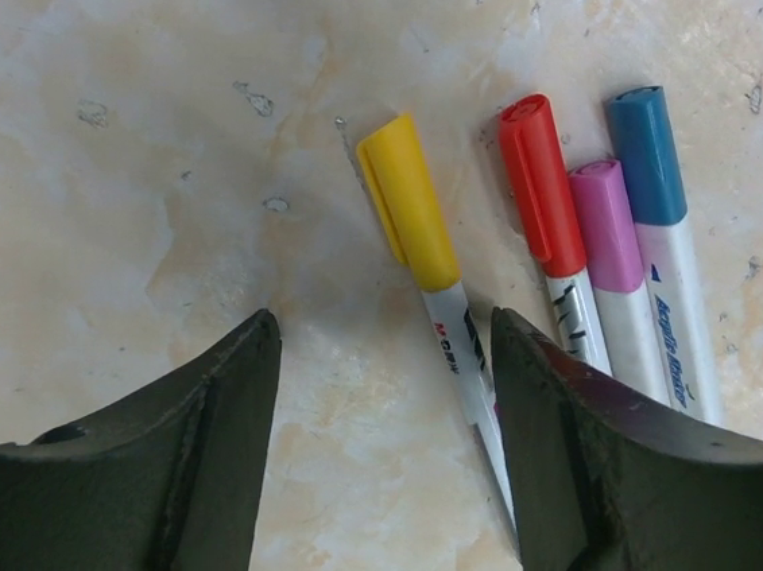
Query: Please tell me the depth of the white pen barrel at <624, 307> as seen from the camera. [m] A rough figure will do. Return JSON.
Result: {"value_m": 0.14}
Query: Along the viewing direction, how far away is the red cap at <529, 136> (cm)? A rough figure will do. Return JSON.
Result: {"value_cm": 13}
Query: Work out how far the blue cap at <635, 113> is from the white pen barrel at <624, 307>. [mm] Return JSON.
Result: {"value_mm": 46}
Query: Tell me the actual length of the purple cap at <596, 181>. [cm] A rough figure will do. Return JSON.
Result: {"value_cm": 3}
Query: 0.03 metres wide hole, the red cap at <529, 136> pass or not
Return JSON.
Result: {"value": true}
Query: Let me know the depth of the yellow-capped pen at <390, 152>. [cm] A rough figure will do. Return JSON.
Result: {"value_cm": 13}
